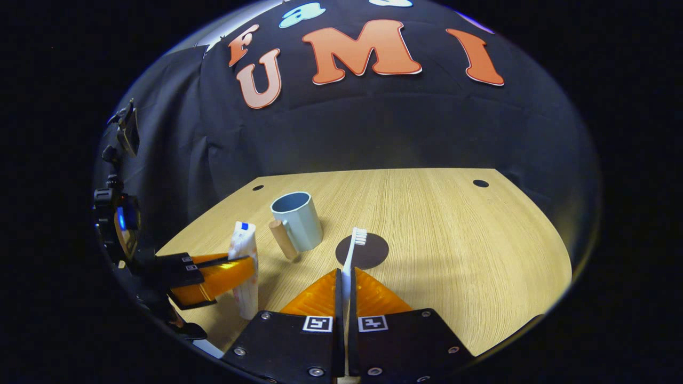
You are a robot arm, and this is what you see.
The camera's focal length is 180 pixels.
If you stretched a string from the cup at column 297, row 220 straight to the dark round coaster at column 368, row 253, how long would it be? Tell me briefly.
My estimate is 130 mm.
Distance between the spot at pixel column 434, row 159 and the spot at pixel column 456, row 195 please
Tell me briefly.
Straight line: 197 mm.
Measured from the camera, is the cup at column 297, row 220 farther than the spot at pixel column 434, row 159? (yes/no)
No
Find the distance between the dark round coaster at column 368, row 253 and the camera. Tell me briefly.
It's about 263 mm away.
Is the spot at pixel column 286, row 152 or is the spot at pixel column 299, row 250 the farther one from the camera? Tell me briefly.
The farther one is the spot at pixel column 286, row 152.
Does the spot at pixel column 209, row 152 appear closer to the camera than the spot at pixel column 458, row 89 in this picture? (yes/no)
No
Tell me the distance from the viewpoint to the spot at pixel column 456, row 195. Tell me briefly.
It's roughly 358 mm from the lens.
